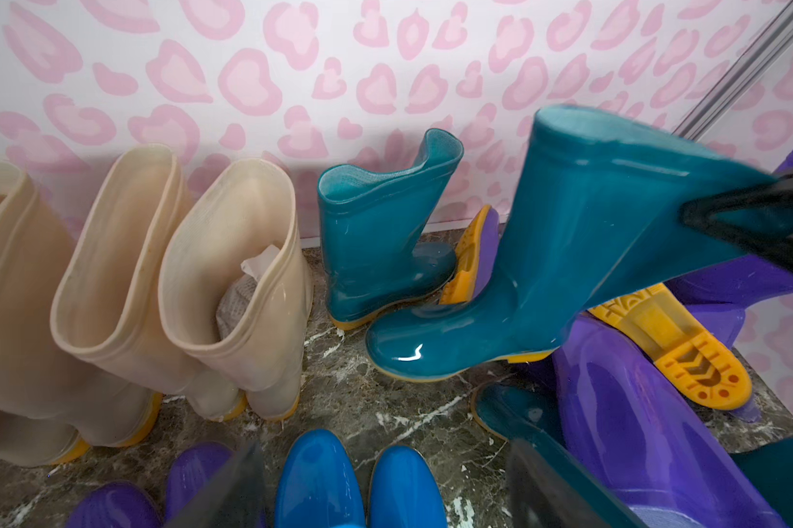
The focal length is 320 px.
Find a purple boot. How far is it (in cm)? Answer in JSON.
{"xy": [113, 521], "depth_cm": 30.9}
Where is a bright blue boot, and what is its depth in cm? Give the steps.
Location: (408, 523)
Edges: (369, 509), (442, 501)
Size in the image = √((442 − 369)² + (509 − 501)²) = 73 px
Physical size ≈ 8.0 cm
Distance from the camera = focal length × physical size / size in the image = 320 × 8.0 / 73 = 35.1 cm
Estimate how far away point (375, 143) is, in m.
0.49
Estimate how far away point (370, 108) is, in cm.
44.9
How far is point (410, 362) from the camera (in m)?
0.36
